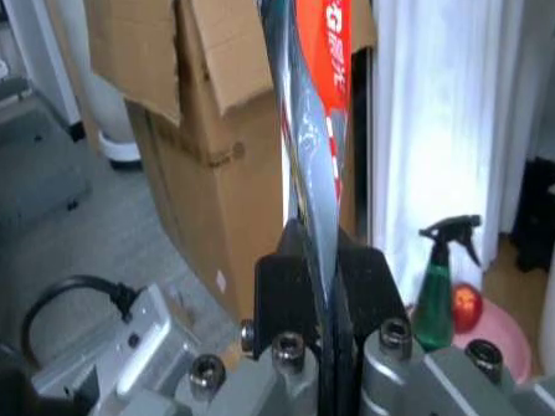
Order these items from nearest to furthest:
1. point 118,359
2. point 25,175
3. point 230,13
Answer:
point 118,359
point 230,13
point 25,175

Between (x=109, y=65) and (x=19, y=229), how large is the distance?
74.4 centimetres

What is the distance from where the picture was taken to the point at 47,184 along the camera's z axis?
59.32 inches

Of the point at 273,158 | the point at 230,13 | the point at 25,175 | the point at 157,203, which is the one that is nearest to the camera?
the point at 230,13

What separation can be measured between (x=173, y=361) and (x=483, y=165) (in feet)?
2.11

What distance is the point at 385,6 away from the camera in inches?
26.72

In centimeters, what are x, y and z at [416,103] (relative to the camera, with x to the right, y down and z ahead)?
(23.2, -13.1, 68.0)

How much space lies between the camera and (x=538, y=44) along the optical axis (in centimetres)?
74.0

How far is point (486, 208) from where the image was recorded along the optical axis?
2.346 ft

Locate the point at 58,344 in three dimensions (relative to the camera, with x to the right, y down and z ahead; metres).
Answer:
(-0.503, 0.234, 0.881)

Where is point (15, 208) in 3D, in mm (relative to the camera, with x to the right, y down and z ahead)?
(-949, 0, 1400)

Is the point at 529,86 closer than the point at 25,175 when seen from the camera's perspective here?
Yes

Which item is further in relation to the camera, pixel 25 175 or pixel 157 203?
pixel 25 175

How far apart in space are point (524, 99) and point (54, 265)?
1.21m

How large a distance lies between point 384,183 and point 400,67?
179 mm

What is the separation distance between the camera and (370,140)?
2.674 ft

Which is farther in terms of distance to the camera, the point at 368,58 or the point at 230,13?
the point at 368,58

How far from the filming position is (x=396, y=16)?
65.1cm

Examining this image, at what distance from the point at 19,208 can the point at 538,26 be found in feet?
5.14

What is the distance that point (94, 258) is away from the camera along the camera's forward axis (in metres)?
1.12

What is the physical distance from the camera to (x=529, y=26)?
67.5cm

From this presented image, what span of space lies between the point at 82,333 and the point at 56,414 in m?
0.80

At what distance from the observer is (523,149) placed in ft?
2.76
